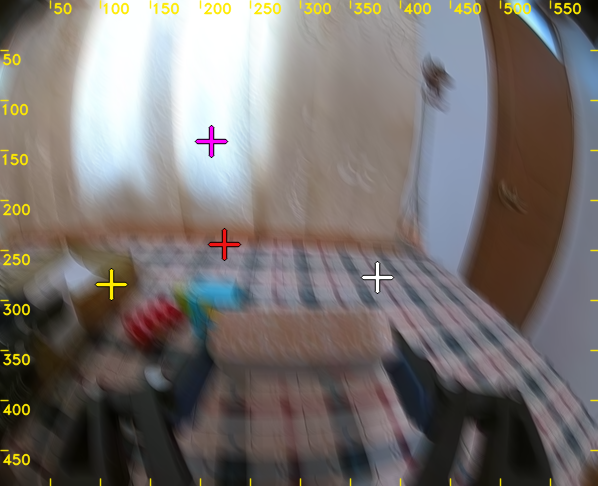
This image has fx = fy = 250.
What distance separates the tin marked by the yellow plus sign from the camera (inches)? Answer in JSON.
{"value_in": 8.7}

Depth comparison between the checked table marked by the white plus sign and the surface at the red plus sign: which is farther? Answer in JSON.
{"value": "surface at the red plus sign"}

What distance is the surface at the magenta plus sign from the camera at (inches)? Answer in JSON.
{"value_in": 15.5}

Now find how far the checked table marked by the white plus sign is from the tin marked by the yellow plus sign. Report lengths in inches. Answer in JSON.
{"value_in": 15.5}

